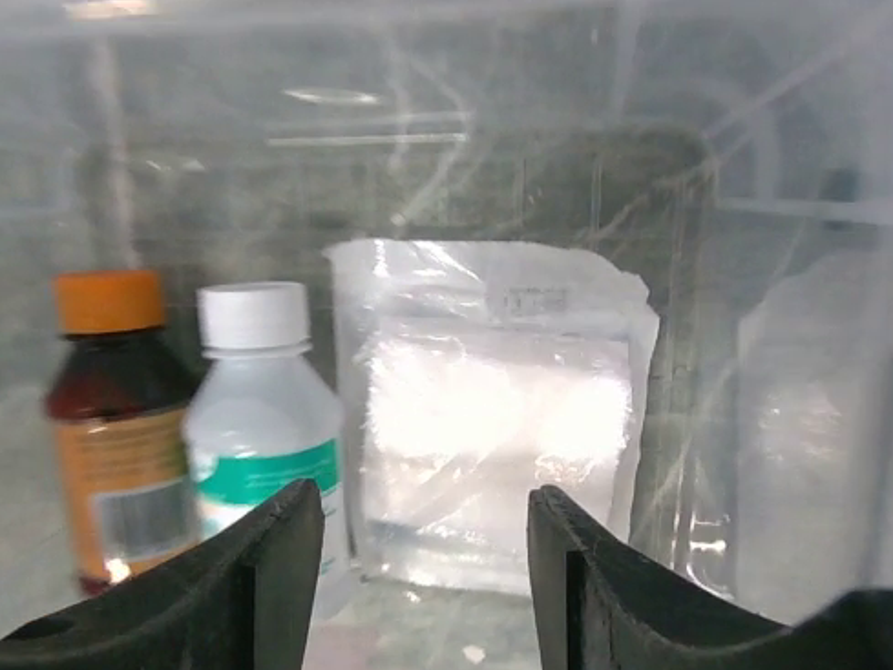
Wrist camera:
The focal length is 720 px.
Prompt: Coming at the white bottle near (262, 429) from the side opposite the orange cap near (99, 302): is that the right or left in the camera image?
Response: right

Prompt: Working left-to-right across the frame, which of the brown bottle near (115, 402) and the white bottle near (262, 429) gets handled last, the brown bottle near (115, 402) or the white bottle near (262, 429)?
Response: the white bottle

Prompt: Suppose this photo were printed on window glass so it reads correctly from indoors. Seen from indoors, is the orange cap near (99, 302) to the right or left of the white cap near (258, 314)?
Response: left

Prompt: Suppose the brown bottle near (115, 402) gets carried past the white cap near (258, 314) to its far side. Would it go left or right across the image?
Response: right

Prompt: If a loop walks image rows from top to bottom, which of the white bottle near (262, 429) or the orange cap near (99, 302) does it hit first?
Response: the orange cap

